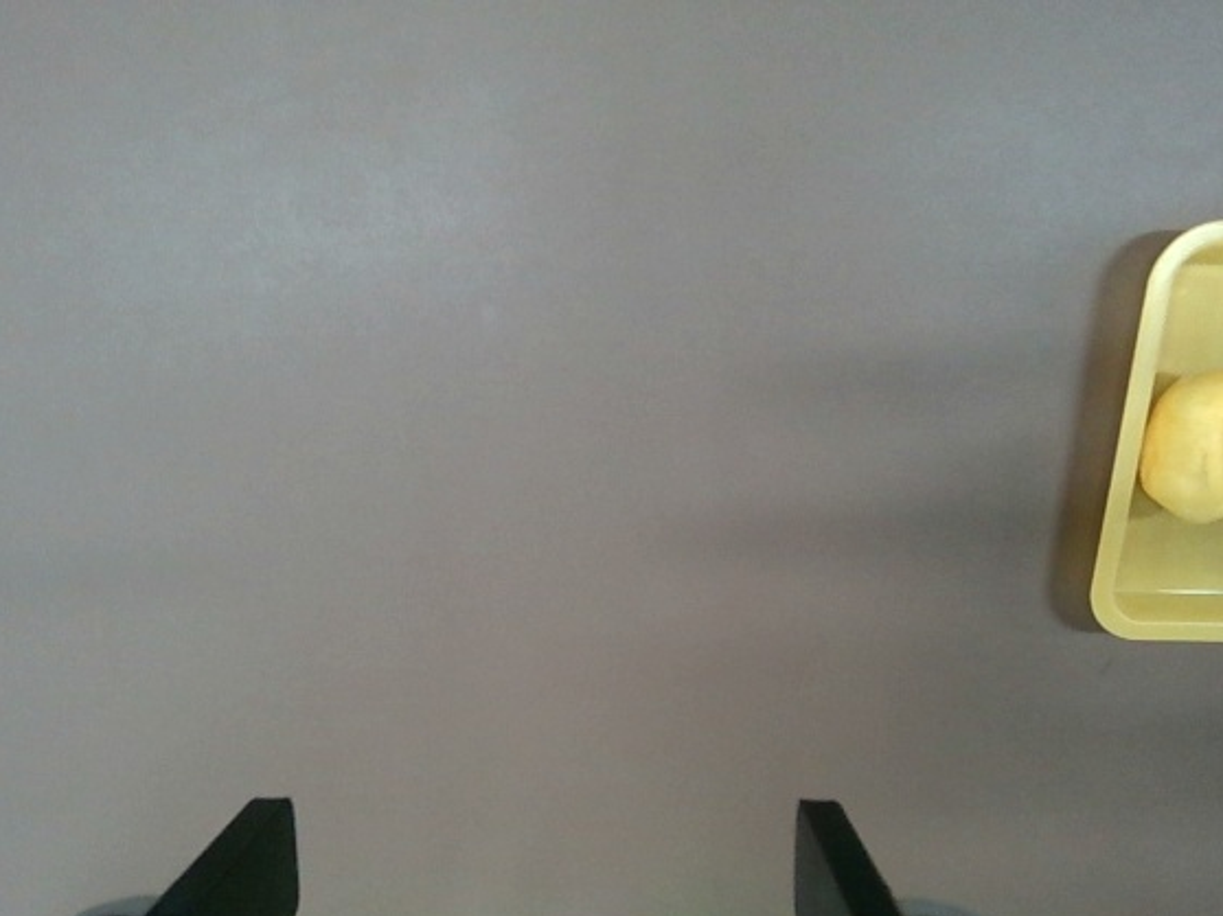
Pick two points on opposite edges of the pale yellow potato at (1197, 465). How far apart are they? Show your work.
Actual size ≈ 8.9 cm
Opposite edges: (1184, 518), (1221, 371)
Apparent size = √((1221 - 1184)² + (518 - 371)²) = 152 px
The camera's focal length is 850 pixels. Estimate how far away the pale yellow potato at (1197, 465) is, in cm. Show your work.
Distance = focal length × actual size / apparent size = 850 × 8.9 / 152 = 49.8 cm
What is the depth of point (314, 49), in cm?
50.0
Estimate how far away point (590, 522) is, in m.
0.573
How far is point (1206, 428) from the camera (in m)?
0.497
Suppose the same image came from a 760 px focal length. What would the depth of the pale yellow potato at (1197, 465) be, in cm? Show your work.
Distance = focal length × actual size / apparent size = 760 × 8.9 / 152 = 44.5 cm
